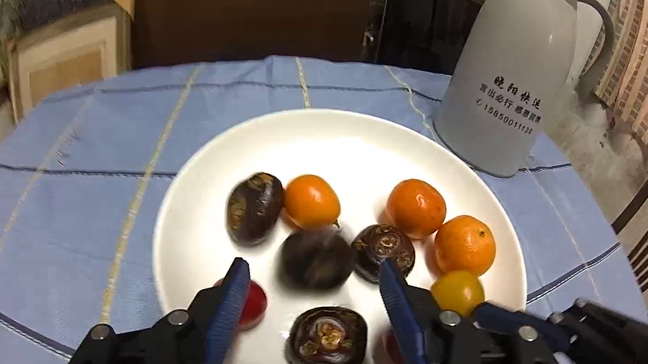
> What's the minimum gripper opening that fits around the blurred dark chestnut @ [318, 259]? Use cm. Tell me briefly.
The estimated width of the blurred dark chestnut @ [318, 259] is 4.4cm.
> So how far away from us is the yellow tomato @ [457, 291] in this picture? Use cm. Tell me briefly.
The yellow tomato @ [457, 291] lies at roughly 13.8cm from the camera.
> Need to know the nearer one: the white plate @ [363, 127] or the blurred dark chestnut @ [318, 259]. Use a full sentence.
Looking at the white plate @ [363, 127] and the blurred dark chestnut @ [318, 259], what sits nearer the lens is the blurred dark chestnut.
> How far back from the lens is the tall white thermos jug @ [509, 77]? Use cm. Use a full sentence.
The z-distance from the camera to the tall white thermos jug @ [509, 77] is 21.7cm.
